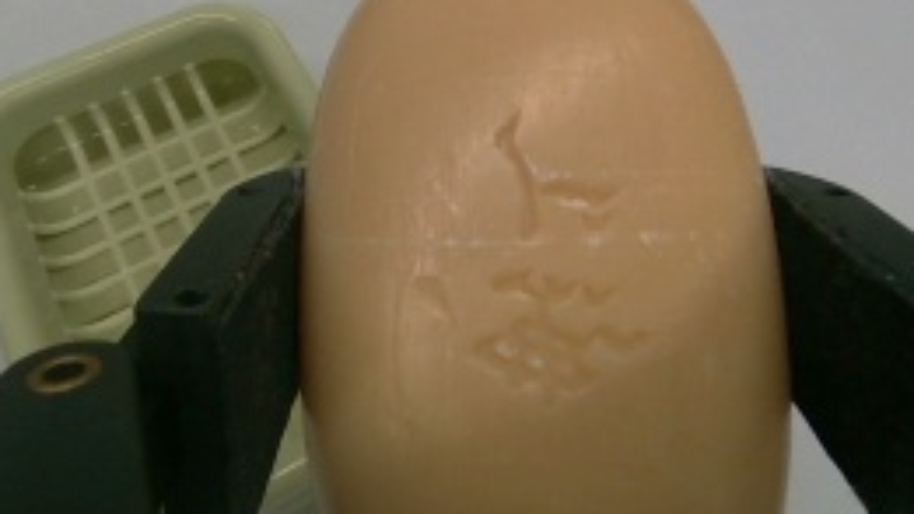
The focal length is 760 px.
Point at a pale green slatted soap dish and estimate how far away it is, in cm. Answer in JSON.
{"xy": [103, 145], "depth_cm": 19.6}
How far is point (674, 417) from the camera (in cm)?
7.2
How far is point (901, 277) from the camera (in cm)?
6.9
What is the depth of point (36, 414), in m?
0.060
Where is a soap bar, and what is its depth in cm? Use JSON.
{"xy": [548, 333], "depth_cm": 7.3}
